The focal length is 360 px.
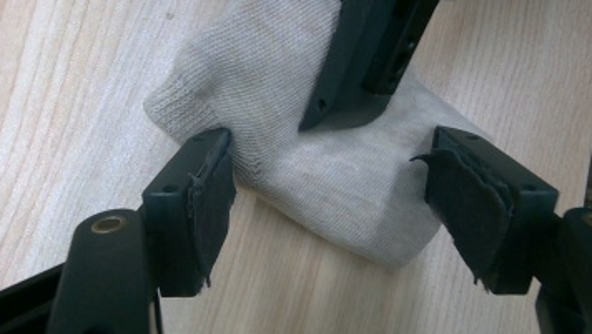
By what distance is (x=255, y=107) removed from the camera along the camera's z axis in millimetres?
88

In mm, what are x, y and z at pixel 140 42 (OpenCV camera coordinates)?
(-56, -45, 130)

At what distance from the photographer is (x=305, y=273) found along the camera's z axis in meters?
0.12

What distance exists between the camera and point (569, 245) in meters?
0.05

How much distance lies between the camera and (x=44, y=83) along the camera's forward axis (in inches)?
5.04

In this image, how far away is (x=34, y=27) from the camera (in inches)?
5.16

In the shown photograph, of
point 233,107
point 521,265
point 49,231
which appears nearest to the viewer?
point 521,265

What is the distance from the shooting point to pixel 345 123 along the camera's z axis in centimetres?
9.1

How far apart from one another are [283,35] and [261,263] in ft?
0.24

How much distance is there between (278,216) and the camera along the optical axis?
0.12 metres

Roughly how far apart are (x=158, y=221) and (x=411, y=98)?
0.07 m

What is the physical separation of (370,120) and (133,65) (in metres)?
0.09

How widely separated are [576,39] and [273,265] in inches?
5.45

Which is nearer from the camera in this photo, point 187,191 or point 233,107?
point 187,191

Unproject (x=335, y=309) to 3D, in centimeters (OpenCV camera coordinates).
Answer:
(1.3, 4.6, 11.8)

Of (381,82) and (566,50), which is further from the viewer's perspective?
(566,50)

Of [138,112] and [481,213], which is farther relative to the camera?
[138,112]

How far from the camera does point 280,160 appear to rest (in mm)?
93

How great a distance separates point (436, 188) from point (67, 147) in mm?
119

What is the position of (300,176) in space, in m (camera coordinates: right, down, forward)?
(0.001, 0.003, 0.092)

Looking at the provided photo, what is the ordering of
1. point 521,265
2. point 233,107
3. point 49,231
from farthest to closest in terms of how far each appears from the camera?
point 49,231 → point 233,107 → point 521,265

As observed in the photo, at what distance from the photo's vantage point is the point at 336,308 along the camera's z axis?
0.12 m

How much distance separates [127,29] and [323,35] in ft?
0.26
